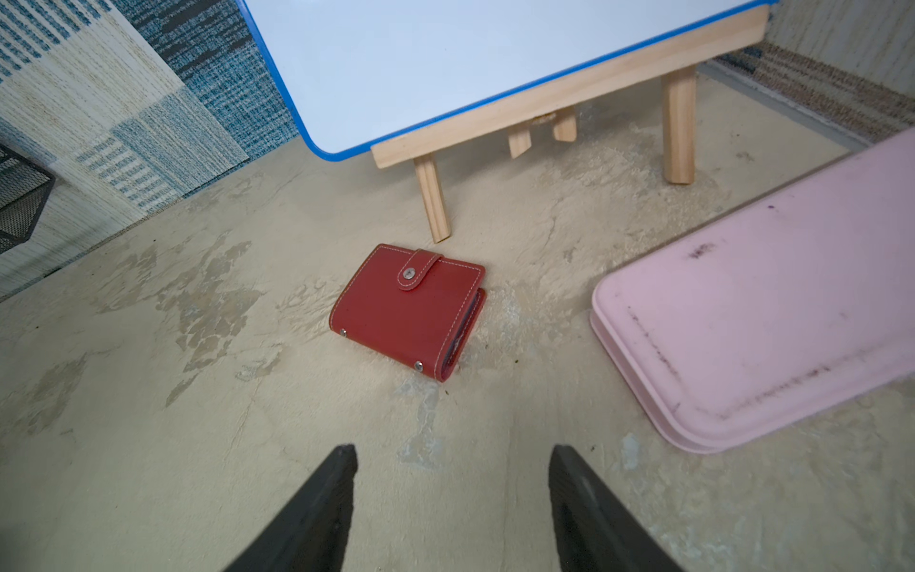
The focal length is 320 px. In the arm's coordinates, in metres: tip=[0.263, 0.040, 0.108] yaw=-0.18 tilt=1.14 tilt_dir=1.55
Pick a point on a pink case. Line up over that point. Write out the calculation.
Pink case: at (767, 308)
Where the gripper would land: (514, 500)
Error right in the image ~ 0.130 m
Error up in the image ~ 0.065 m
Image right, in the arm's axes = (cos(yaw), sin(yaw)) = (cos(-0.18), sin(-0.18)) = (0.984, -0.179)
Image up, in the arm's axes = (-sin(yaw), cos(yaw)) = (0.179, 0.984)
Move = error right * image right + error up * image up = 0.130 * (0.984, -0.179) + 0.065 * (0.179, 0.984) = (0.140, 0.041) m
Target = tip + move = (0.263, 0.040) + (0.140, 0.041) = (0.403, 0.081) m
Length of the move = sqrt(0.140**2 + 0.041**2) = 0.146 m
Already lined up (within 0.02 m)? 0.146 >= 0.02, so no
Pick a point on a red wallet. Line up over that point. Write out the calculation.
Red wallet: at (405, 309)
Where the gripper would land: (514, 500)
Error right in the image ~ -0.062 m
Error up in the image ~ 0.108 m
Image right, in the arm's axes = (cos(yaw), sin(yaw)) = (cos(-0.18), sin(-0.18)) = (0.984, -0.179)
Image up, in the arm's axes = (-sin(yaw), cos(yaw)) = (0.179, 0.984)
Move = error right * image right + error up * image up = -0.062 * (0.984, -0.179) + 0.108 * (0.179, 0.984) = (-0.042, 0.117) m
Target = tip + move = (0.263, 0.040) + (-0.042, 0.117) = (0.221, 0.157) m
Length of the move = sqrt((-0.042)**2 + 0.117**2) = 0.124 m
Already lined up (within 0.02 m)? 0.124 >= 0.02, so no
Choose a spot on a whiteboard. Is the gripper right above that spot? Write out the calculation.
Whiteboard: at (470, 59)
Where the gripper would land: (514, 500)
Error right in the image ~ 0.017 m (measured parallel to the ground, though from here the point appears left of the landing spot)
Error up in the image ~ 0.205 m
Image right, in the arm's axes = (cos(yaw), sin(yaw)) = (cos(-0.18), sin(-0.18)) = (0.984, -0.179)
Image up, in the arm's axes = (-sin(yaw), cos(yaw)) = (0.179, 0.984)
Move = error right * image right + error up * image up = 0.017 * (0.984, -0.179) + 0.205 * (0.179, 0.984) = (0.053, 0.199) m
Target = tip + move = (0.263, 0.040) + (0.053, 0.199) = (0.316, 0.239) m
Length of the move = sqrt(0.053**2 + 0.199**2) = 0.206 m
Lined up (within 0.02 m)? 0.206 >= 0.02, so no
